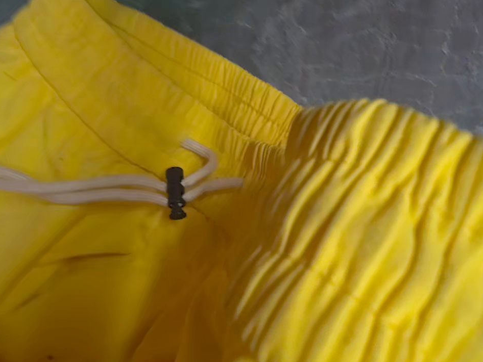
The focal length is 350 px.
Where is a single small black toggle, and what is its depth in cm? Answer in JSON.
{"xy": [175, 192], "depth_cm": 17.1}
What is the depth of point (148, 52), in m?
0.200
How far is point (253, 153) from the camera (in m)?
0.181
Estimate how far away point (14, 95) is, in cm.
20.3
